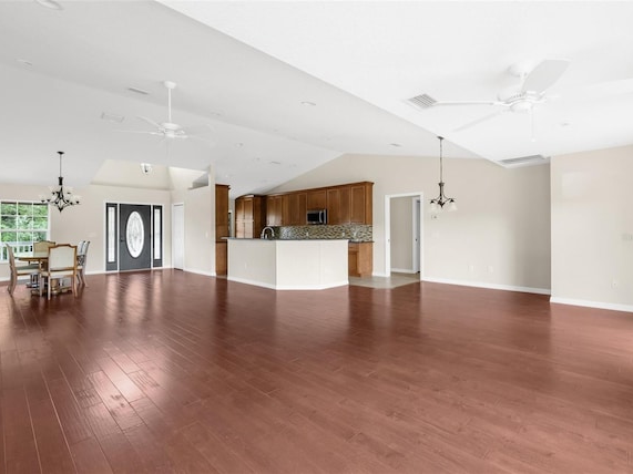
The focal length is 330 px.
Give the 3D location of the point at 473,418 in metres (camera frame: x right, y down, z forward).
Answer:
(1.00, 1.15, 2.16)

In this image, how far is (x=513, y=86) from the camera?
104 inches

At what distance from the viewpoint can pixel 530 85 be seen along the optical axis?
7.67 feet

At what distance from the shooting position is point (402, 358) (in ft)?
10.3

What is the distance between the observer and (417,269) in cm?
933

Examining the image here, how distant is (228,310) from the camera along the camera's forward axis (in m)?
4.99

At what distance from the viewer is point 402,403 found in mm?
2327

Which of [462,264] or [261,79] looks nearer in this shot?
[261,79]

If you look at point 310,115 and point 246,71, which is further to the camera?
point 310,115

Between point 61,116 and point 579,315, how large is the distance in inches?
332

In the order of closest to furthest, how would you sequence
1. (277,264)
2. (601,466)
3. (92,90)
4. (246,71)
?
(601,466), (246,71), (92,90), (277,264)

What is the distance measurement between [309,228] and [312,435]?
26.8 ft

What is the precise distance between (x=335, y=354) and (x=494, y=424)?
1.45 meters

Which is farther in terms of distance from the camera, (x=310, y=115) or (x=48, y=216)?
(x=48, y=216)

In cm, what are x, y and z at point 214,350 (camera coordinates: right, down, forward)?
(-102, 113, 330)

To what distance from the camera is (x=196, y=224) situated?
9.36 meters

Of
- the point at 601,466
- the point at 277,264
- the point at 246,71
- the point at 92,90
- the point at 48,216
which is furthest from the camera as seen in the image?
the point at 48,216

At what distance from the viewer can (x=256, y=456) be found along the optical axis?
5.73 feet

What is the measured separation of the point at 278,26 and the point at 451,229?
645 cm

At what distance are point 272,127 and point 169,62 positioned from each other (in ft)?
8.33

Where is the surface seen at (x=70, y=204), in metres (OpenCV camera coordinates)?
(-5.46, -0.72, 7.27)

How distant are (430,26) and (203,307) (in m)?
4.64

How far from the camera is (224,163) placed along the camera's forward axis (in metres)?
8.54
